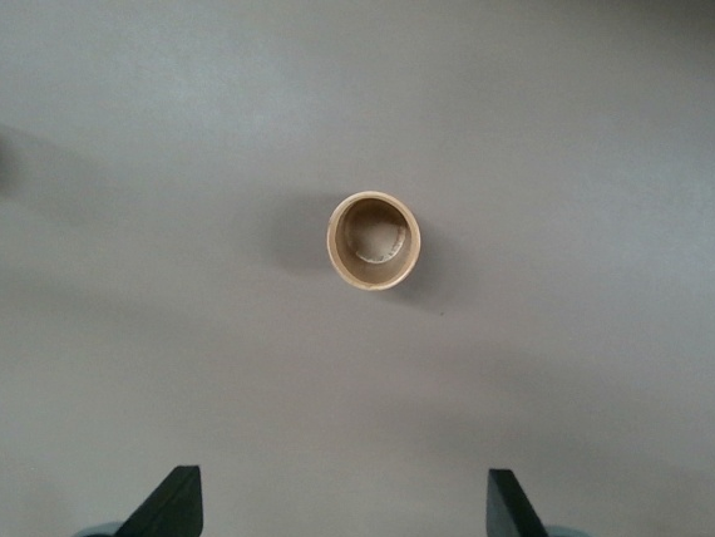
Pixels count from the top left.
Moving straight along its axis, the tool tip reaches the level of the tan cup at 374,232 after 0.377 m.
